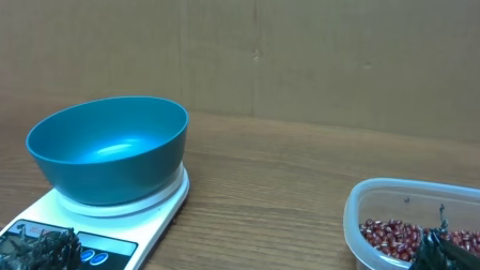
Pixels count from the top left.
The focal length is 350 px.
Left or right in the image: which way should the white scale near (x=119, y=230) be moved to line up with the gripper? Answer: right
What should the robot do to move the light blue bowl near (x=107, y=146) to where the white scale near (x=119, y=230) is? Give the distances along the camera's left/right, up/down and forward/back. I need it in meters. Answer: right: 0.054 / down: 0.077 / back: 0.106
